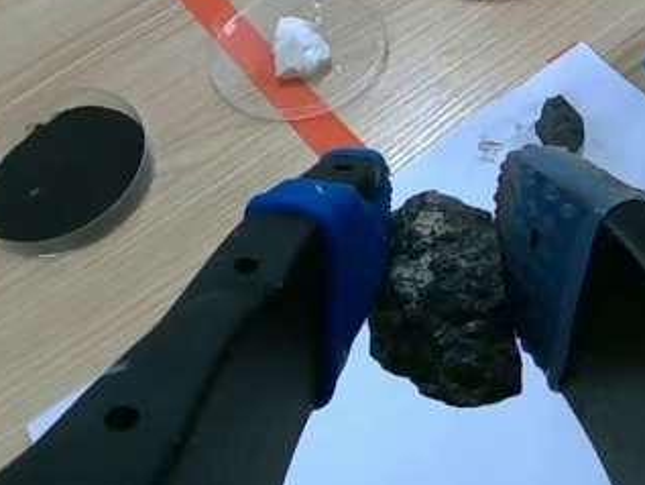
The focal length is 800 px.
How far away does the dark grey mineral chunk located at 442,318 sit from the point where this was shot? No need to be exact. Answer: ~5 in.
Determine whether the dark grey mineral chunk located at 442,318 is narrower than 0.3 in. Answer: No.
